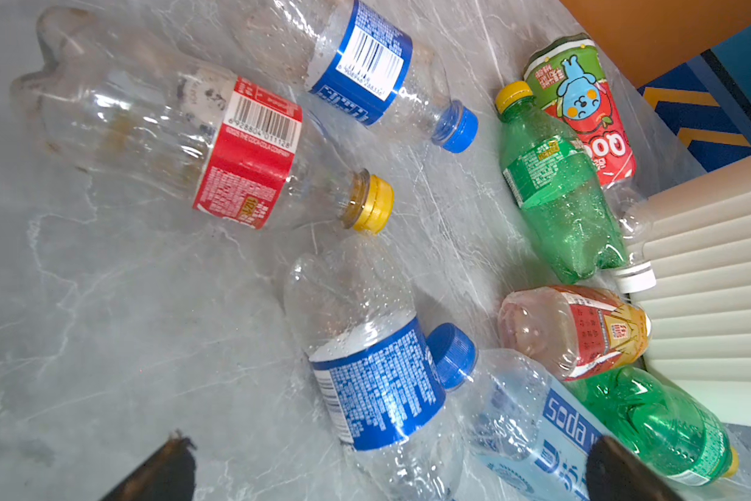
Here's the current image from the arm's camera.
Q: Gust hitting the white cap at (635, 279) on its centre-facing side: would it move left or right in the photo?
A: right
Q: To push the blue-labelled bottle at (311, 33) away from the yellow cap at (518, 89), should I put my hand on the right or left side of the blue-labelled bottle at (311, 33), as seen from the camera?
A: right
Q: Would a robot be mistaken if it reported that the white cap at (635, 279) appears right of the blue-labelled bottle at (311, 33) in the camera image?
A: no
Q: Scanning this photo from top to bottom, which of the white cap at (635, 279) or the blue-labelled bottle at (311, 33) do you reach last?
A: the white cap
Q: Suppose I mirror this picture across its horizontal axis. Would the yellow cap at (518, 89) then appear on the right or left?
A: right
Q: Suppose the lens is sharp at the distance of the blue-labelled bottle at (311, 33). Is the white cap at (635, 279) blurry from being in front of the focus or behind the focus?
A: behind the focus
